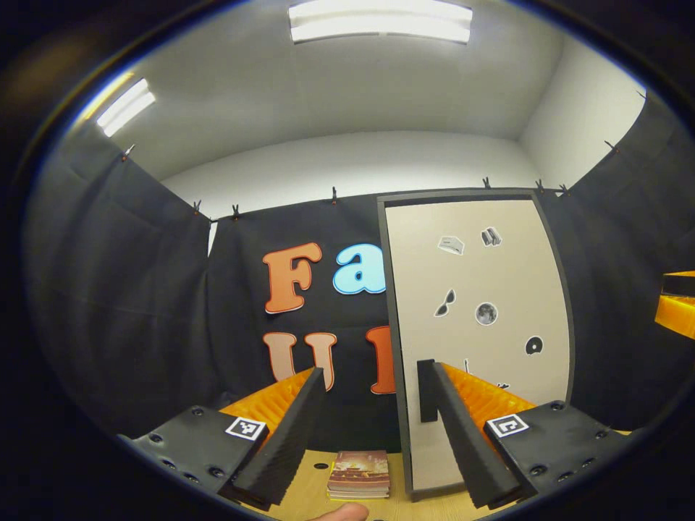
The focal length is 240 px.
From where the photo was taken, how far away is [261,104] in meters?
1.385

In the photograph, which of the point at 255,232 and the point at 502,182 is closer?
the point at 255,232

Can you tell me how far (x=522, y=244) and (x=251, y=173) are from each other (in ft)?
6.809

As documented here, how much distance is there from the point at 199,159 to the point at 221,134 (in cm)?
55.6

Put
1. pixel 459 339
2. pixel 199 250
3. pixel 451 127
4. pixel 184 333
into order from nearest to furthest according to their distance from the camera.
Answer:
pixel 459 339 < pixel 184 333 < pixel 199 250 < pixel 451 127

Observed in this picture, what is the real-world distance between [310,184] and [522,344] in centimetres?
170.5

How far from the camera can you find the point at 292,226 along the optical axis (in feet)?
3.574

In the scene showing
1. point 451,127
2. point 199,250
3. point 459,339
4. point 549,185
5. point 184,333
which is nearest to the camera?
point 459,339

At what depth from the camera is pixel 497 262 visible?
0.364 metres

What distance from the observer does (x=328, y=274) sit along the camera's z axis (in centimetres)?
91.4

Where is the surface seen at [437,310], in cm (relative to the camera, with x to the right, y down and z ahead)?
(14.9, 9.5, 35.6)

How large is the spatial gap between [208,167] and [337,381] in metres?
2.458

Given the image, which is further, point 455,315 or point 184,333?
point 184,333

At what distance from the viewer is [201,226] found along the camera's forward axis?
104.9 cm

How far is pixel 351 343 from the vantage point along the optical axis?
76.3 centimetres

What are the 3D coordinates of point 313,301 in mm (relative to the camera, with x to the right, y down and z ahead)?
(-131, 177, 867)

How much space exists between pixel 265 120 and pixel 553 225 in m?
2.207

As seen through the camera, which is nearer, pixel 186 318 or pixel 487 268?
pixel 487 268

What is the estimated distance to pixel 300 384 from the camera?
0.391 ft

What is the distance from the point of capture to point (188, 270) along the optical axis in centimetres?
87.0

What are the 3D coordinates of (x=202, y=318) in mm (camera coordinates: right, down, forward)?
(-652, 284, 849)

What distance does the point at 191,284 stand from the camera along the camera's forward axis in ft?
2.831

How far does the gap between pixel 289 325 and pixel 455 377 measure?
0.810m
